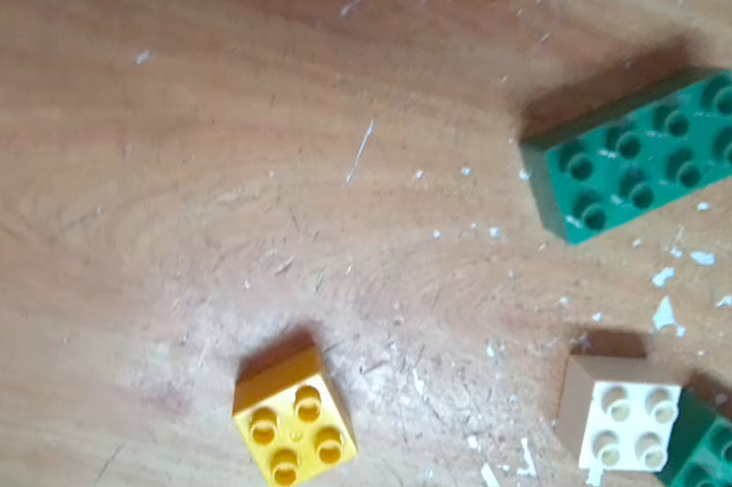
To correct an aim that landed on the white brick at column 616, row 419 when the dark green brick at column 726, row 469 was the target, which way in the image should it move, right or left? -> right
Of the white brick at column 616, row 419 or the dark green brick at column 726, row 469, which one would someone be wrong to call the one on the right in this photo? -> the white brick
